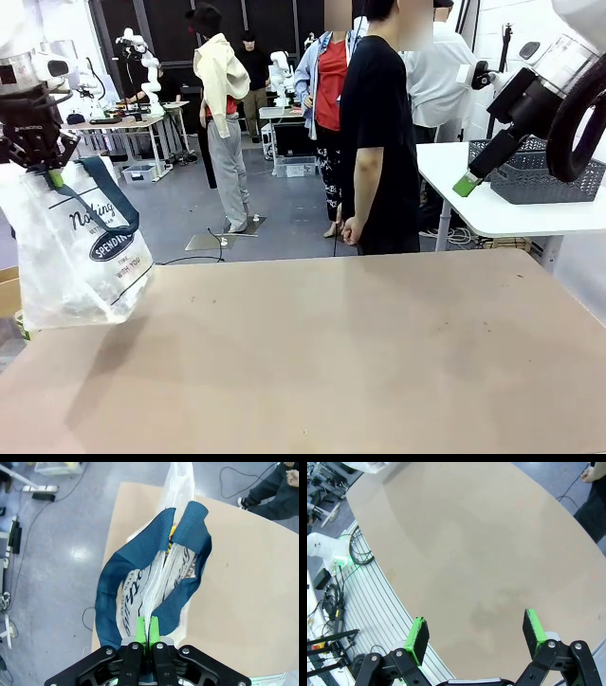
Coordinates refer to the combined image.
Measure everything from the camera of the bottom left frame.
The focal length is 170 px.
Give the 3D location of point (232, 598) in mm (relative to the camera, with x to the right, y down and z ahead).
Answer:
(265, 71, 491)

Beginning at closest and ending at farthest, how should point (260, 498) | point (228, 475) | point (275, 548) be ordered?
point (275, 548) < point (260, 498) < point (228, 475)

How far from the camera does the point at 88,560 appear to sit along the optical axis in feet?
4.463

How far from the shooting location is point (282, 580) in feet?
1.553

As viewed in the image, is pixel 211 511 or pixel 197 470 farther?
pixel 197 470

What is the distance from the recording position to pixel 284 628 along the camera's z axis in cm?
49.1

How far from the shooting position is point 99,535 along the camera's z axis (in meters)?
1.332

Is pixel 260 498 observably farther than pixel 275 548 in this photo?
Yes

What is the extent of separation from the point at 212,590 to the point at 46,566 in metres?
1.479

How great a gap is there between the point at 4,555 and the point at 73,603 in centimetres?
104.3

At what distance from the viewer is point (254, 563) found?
0.475m

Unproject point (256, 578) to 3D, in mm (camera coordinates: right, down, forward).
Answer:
(350, 5, 480)

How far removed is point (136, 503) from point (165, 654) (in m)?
0.468

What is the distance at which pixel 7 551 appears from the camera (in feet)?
4.476

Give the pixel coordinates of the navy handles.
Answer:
(111, 587)

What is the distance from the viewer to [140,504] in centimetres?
47.6

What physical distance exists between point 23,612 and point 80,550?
1.011m

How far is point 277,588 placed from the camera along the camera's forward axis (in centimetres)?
47.8
